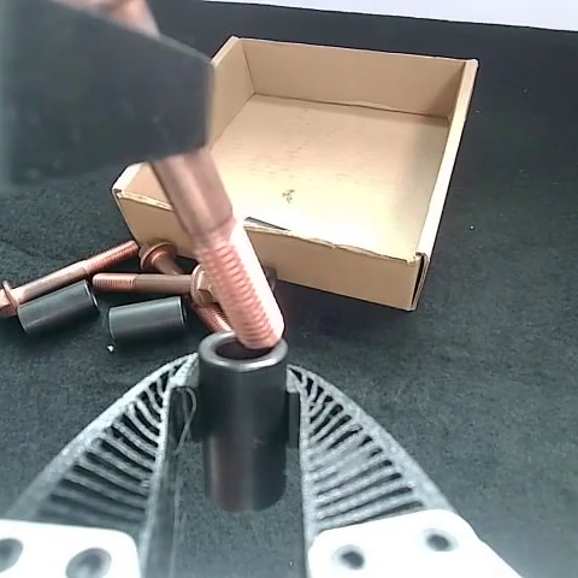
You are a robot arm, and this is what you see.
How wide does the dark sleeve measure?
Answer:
2.1 cm
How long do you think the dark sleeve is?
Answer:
3.8 cm
